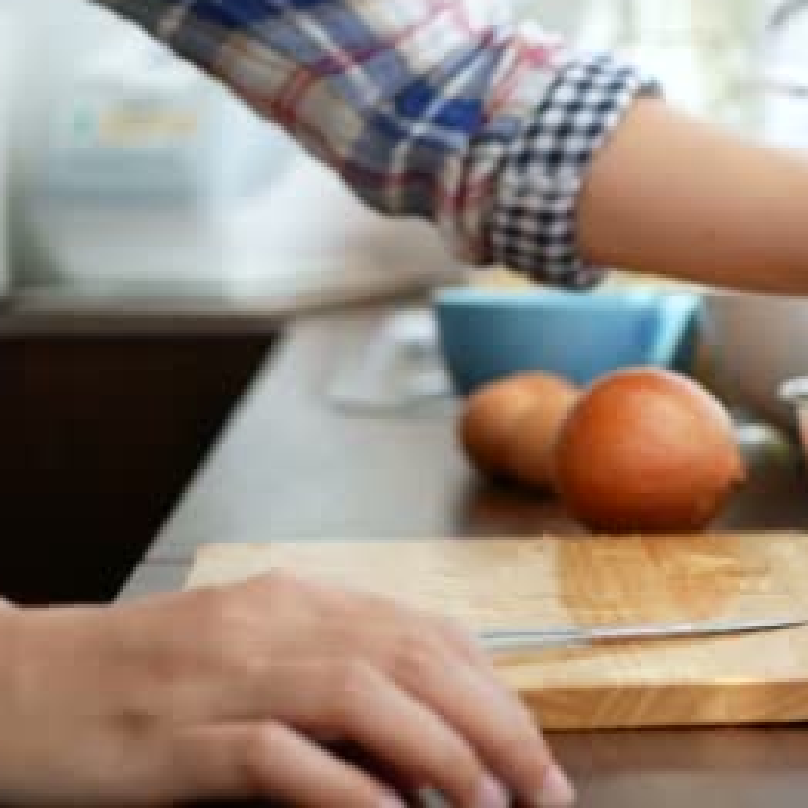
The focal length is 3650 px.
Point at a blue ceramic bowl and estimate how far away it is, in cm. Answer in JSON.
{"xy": [559, 331], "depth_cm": 201.0}
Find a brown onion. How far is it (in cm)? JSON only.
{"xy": [646, 454], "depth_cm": 155.0}
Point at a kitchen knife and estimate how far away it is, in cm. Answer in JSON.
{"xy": [630, 633], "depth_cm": 131.3}
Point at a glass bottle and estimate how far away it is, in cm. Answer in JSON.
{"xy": [698, 26], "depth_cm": 295.7}
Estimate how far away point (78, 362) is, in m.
3.02
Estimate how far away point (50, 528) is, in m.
3.06
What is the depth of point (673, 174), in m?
1.66
